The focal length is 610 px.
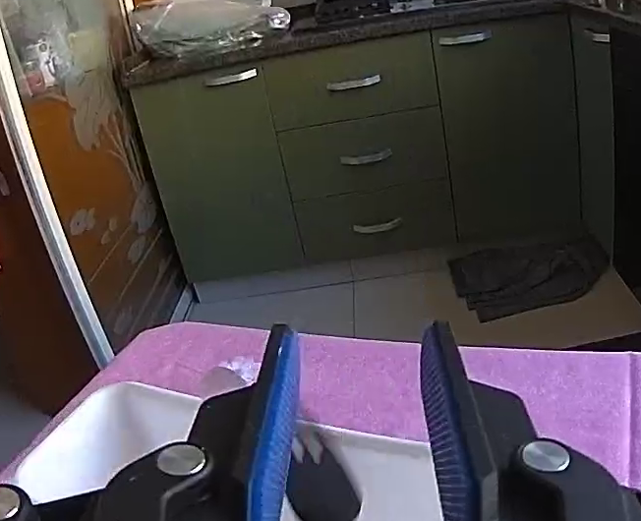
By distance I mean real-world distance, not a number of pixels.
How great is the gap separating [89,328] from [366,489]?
129.8 centimetres

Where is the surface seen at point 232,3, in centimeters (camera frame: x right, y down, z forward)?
(-26.9, -75.6, 167.3)

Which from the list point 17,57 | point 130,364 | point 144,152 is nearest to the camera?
point 130,364

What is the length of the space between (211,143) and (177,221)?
0.967 ft

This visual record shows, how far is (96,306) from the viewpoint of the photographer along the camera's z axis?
141.7cm

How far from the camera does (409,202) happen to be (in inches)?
70.88

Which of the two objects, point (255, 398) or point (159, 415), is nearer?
point (255, 398)

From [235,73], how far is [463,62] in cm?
63.6

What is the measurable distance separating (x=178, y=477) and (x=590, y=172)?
1.76 metres

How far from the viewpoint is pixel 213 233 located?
74.39 inches

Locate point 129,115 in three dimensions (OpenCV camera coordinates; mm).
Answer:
(-578, -425, 1721)

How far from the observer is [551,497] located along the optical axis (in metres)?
0.07

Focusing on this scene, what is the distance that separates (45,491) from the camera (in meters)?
0.18

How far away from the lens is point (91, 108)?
149.8 cm

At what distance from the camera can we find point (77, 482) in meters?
0.20

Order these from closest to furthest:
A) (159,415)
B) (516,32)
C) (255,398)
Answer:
(255,398) → (159,415) → (516,32)

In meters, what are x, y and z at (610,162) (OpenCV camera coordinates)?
(0.760, -0.246, 1.450)

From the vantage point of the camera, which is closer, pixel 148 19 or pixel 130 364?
pixel 130 364

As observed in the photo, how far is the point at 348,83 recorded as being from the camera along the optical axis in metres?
1.62

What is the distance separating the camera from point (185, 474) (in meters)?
0.08

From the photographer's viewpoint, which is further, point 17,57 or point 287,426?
point 17,57

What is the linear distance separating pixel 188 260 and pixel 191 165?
0.33 metres

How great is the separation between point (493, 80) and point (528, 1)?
0.25m
